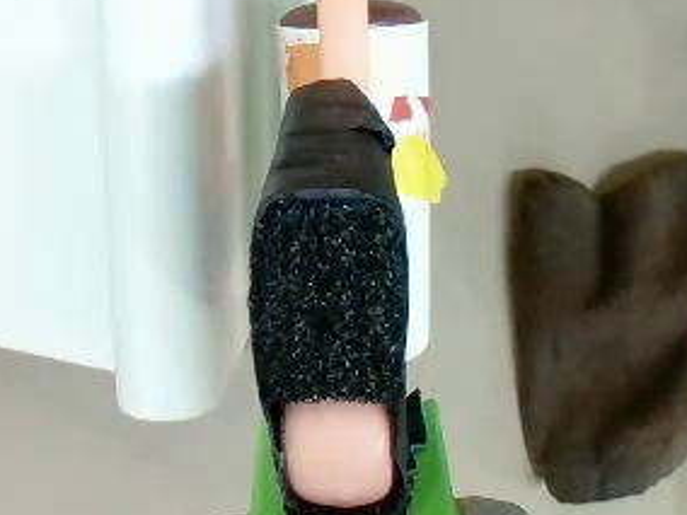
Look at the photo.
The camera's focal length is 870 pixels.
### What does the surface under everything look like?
A plain, smooth grey surface

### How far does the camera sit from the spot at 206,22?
Maybe 19.3 cm.

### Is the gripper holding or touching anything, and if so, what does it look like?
Possibly a white cylinder with colored markings

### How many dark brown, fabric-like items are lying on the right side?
There is one dark brown item on the right.

